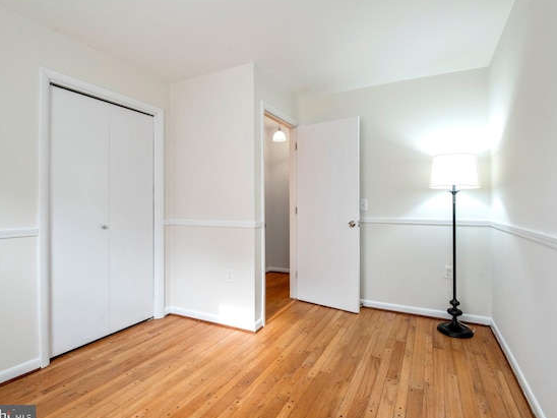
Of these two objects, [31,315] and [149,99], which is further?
[149,99]

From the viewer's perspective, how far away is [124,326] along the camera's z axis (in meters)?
2.64

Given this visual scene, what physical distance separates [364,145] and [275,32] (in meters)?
1.48

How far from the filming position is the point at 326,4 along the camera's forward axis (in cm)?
182

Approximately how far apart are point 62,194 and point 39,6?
1.23 meters

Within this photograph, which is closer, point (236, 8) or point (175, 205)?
point (236, 8)

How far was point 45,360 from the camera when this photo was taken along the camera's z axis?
206cm

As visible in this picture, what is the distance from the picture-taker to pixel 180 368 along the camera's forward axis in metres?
2.00

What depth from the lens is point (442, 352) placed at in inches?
83.1

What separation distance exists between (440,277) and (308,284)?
4.50 feet

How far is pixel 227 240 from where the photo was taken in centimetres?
273

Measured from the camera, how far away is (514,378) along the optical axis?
1.74 m

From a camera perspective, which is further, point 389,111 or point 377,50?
point 389,111

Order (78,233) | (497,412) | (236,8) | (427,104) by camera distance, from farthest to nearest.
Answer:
1. (427,104)
2. (78,233)
3. (236,8)
4. (497,412)

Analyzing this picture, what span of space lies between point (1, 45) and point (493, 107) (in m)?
3.65

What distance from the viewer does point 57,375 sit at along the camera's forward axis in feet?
6.44

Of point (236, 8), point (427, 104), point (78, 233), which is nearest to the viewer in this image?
point (236, 8)

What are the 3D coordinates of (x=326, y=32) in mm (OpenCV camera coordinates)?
(362, -1317, 2117)

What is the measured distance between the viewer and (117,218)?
2.58 meters

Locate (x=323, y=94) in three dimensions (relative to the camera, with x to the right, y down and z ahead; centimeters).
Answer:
(53, -133, 329)

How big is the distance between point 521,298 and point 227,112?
8.71 feet

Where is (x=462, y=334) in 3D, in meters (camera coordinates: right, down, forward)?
(1.57, 1.06, 2.35)

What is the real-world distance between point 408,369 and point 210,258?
1890 mm
